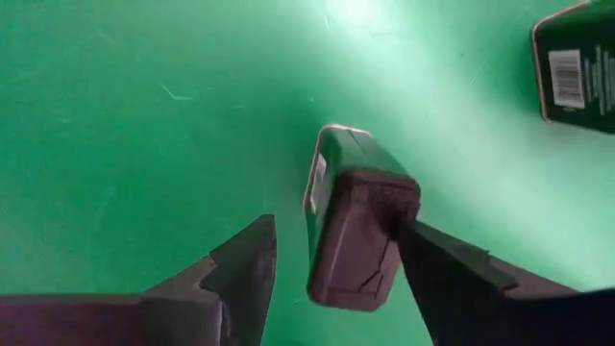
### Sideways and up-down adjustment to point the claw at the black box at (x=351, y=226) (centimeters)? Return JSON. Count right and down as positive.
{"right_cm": 0.3, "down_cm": -0.3}

